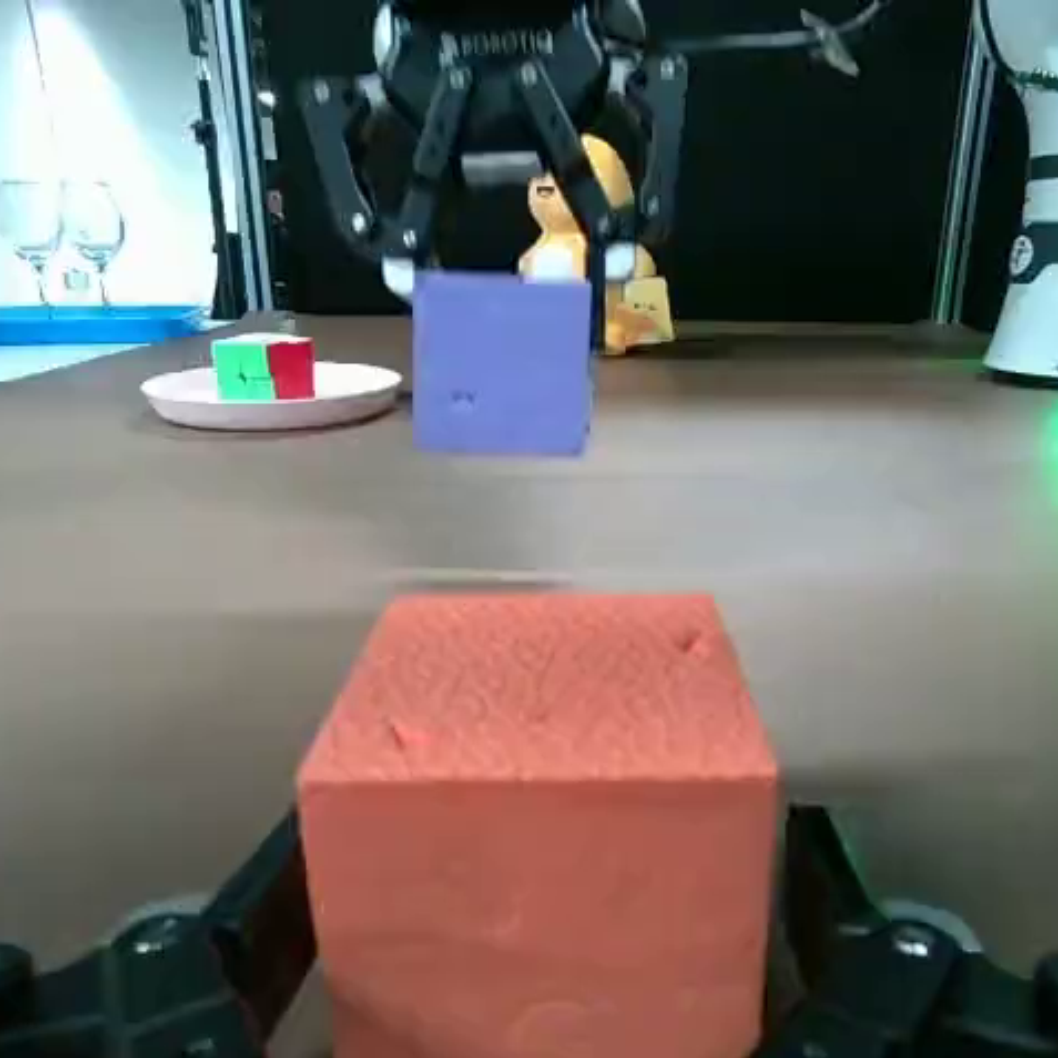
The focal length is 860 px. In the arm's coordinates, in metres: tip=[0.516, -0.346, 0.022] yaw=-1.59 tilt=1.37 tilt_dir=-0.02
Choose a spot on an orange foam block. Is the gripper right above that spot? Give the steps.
Orange foam block: at (535, 781)
Where the gripper would land: (566, 823)
Error right in the image ≈ -0.001 m
Error up in the image ≈ -0.039 m, ignoring height (the point only appears above the landing spot because of the viewpoint)
Image right, in the arm's axes = (cos(yaw), sin(yaw)) = (cos(-1.59), sin(-1.59)) = (-0.019, -1.000)
Image up, in the arm's axes = (-sin(yaw), cos(yaw)) = (1.000, -0.019)
Move = error right · image right + error up · image up = -0.001 · (-0.019, -1.000) + (-0.039) · (1.000, -0.019) = (-0.039, 0.002) m
Target = tip + move = (0.516, -0.346) + (-0.039, 0.002) = (0.477, -0.344) m
Length of the move = √((-0.039)² + 0.002²) = 0.039 m
Lined up (within 0.02 m)? 0.039 ≥ 0.02, so no
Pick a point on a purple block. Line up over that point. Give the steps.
Purple block: at (502, 371)
Where the gripper would land: (566, 823)
Error right in the image ≈ -0.027 m
Error up in the image ≈ 0.135 m
Image right, in the arm's axes = (cos(yaw), sin(yaw)) = (cos(-1.59), sin(-1.59)) = (-0.019, -1.000)
Image up, in the arm's axes = (-sin(yaw), cos(yaw)) = (1.000, -0.019)
Move = error right · image right + error up · image up = -0.027 · (-0.019, -1.000) + 0.135 · (1.000, -0.019) = (0.136, 0.024) m
Target = tip + move = (0.516, -0.346) + (0.136, 0.024) = (0.652, -0.322) m
Length of the move = √(0.136² + 0.024²) = 0.138 m
Lined up before moving (within 0.02 m)? 0.138 ≥ 0.02, so no
